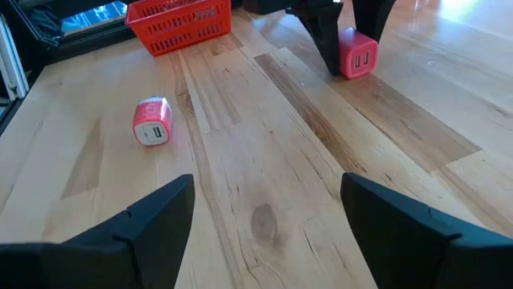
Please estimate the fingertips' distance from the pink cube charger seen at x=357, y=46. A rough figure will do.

194 mm

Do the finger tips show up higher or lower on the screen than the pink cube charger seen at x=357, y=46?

lower

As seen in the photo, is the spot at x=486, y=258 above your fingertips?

no

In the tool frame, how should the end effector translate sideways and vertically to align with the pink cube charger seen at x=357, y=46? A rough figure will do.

89 mm to the right, 45 mm up

